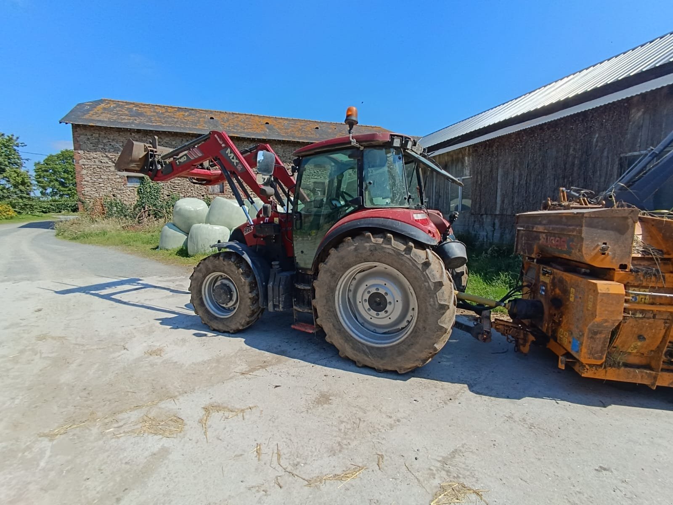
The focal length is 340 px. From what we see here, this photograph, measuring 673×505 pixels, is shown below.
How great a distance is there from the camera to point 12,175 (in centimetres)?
3369

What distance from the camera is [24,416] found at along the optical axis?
2611 millimetres

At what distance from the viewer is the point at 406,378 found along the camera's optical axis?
10.5 ft

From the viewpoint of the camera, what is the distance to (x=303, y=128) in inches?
928

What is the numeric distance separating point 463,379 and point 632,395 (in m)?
1.36

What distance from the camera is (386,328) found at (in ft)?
11.3

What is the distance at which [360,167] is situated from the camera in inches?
139

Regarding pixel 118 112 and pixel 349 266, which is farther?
pixel 118 112

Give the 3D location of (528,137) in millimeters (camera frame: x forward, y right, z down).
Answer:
(8117, 4638, -2773)

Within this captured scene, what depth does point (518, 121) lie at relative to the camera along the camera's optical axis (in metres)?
7.80

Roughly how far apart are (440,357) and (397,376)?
72cm

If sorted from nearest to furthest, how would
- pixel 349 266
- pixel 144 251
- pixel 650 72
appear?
pixel 349 266 → pixel 650 72 → pixel 144 251

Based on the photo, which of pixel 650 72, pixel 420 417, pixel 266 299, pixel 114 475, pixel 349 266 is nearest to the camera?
pixel 114 475

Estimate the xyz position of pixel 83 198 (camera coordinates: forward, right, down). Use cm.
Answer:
(1831, -1378, -296)

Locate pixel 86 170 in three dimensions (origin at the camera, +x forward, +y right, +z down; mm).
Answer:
(18156, -13458, -4410)

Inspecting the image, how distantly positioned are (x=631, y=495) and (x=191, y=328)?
14.7ft

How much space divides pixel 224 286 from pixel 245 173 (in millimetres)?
1579

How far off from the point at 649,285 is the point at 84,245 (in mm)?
16755

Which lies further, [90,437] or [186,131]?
[186,131]

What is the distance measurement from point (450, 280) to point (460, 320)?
1158mm

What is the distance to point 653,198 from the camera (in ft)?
18.1

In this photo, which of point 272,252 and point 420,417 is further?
point 272,252

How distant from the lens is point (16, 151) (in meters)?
37.0
